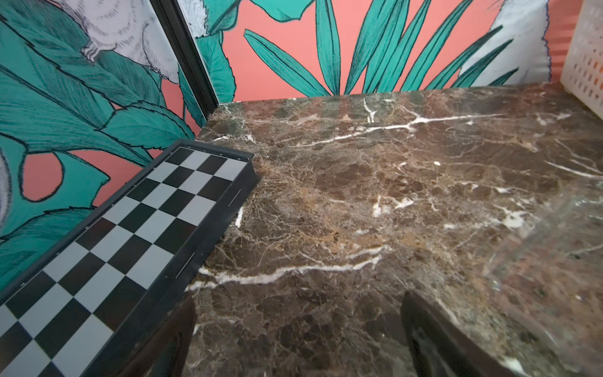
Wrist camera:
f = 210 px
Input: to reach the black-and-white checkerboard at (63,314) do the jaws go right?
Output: no
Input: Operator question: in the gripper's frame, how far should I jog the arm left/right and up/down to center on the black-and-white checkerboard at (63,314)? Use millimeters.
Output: 169 mm left, 62 mm down
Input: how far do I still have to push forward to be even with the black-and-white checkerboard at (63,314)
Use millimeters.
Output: 34 mm
